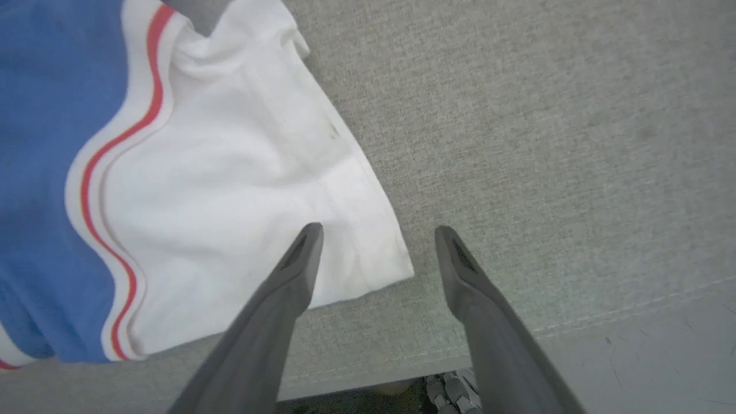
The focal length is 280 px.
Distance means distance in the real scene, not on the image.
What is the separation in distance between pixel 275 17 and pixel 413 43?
0.053 m

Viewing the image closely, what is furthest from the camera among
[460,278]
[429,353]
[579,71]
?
[429,353]

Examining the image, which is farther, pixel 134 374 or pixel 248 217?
pixel 134 374

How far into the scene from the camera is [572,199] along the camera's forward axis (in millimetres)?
107

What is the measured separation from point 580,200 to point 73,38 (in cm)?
21.6

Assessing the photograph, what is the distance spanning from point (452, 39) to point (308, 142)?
0.069 m

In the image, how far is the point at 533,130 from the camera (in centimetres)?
10.8

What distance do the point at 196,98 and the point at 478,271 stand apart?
0.127m

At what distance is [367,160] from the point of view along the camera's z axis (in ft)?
0.381

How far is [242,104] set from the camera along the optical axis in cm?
11.3

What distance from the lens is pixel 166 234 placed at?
0.388 ft

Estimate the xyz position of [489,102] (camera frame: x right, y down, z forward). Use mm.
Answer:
(46, -40, 109)

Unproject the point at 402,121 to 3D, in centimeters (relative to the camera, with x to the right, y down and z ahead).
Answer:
(1.3, -3.3, 11.3)

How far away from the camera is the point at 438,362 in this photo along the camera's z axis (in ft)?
0.411

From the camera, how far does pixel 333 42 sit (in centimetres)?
11.5

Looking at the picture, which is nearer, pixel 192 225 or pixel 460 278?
pixel 460 278

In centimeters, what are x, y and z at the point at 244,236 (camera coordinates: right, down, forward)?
(-5.1, 1.3, 11.6)

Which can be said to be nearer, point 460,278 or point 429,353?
point 460,278

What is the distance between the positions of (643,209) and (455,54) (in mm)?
93

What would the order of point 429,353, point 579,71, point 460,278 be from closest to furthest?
point 460,278 → point 579,71 → point 429,353

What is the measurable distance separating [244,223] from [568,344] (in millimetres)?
142

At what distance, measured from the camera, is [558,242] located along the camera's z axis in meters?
0.109

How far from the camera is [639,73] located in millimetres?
103
